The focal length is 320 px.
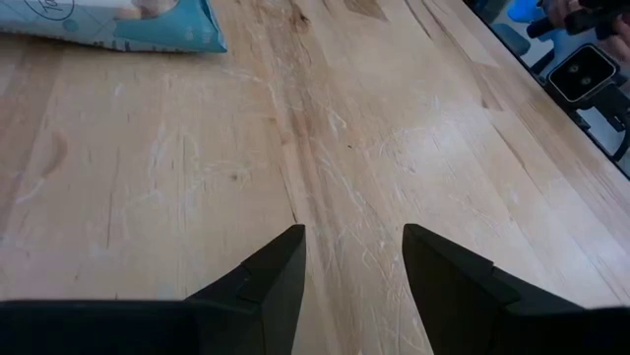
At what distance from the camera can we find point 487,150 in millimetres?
219

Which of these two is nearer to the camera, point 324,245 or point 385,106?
point 324,245

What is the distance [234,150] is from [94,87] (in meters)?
0.061

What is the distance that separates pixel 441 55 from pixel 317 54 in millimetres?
143

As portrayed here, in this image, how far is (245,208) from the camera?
12.2 cm

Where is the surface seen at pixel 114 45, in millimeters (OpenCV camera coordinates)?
(-88, -59, 137)

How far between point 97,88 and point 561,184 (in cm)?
29.0

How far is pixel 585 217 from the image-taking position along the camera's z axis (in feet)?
0.713

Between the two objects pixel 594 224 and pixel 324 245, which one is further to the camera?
pixel 594 224

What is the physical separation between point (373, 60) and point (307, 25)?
54 mm

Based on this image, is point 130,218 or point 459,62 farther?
point 459,62

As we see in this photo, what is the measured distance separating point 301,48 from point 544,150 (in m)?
0.209

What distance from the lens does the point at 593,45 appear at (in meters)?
0.303

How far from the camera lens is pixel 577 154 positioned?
0.276 metres

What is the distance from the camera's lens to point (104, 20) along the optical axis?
0.128 metres

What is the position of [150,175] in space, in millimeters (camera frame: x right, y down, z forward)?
(-61, -2, 115)

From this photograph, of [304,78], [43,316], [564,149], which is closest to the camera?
[43,316]

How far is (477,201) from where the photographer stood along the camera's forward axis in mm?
180

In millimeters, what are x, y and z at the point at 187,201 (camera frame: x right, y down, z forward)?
(-47, 7, 115)

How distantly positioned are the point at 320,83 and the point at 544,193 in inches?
6.61

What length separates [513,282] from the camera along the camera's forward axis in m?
0.064

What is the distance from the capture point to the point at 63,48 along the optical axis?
135mm

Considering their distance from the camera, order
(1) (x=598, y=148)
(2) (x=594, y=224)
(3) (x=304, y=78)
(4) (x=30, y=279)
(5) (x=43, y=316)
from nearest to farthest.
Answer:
1. (5) (x=43, y=316)
2. (4) (x=30, y=279)
3. (3) (x=304, y=78)
4. (2) (x=594, y=224)
5. (1) (x=598, y=148)
